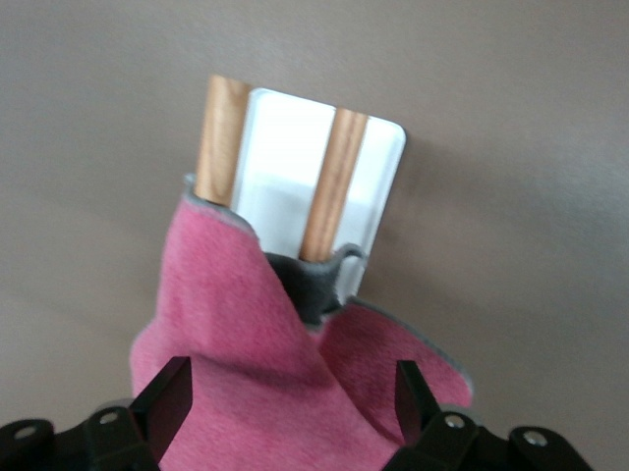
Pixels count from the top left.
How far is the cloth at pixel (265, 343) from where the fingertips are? ~2.8 centimetres.
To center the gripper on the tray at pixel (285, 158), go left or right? Left.
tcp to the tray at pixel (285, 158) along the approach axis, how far ~10.9 centimetres.
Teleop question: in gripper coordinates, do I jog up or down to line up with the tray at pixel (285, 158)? Up.
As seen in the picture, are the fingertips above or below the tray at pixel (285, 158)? Below.
